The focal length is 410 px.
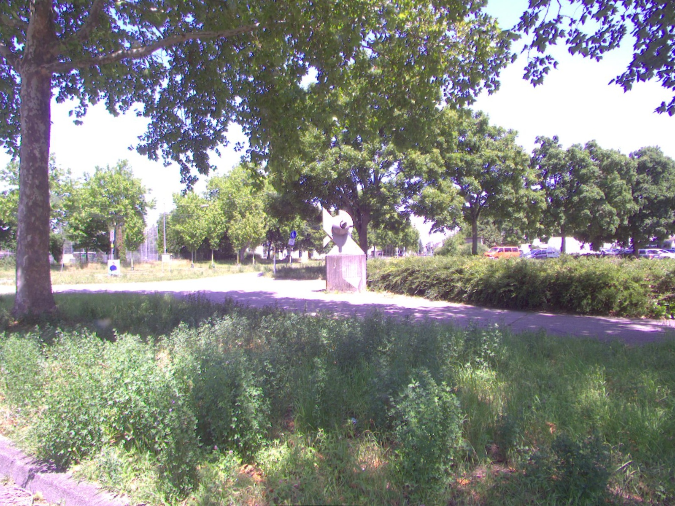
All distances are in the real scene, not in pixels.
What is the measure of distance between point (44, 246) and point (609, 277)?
484 inches

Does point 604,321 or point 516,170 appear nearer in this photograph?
point 604,321

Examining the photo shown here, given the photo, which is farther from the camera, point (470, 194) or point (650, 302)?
point (470, 194)

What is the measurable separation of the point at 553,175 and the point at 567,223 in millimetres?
5493

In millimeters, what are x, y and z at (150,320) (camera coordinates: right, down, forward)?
(-3833, 1334, 8257)

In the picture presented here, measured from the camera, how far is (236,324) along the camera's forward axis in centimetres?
679

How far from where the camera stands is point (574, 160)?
30841 mm

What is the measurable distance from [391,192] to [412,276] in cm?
740

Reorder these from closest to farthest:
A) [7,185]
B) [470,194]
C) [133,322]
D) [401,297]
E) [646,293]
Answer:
[133,322], [646,293], [401,297], [470,194], [7,185]

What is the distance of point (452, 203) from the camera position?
23556 millimetres

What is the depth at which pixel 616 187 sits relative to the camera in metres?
30.1

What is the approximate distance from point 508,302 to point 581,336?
357 cm

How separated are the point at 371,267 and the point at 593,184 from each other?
2609cm

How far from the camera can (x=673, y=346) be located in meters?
6.04

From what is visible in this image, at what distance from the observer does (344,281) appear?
15798 millimetres

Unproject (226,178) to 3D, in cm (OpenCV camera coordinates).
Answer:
(-1725, -1102, 6321)

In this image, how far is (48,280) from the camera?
320 inches

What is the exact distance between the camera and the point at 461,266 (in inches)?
503

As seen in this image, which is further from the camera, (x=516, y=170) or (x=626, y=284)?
(x=516, y=170)

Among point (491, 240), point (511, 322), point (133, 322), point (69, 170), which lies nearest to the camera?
point (133, 322)

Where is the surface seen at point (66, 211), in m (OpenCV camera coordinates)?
(-32.18, -4.74, 47.31)

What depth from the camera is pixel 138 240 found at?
145 feet

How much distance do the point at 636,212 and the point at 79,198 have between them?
189 feet
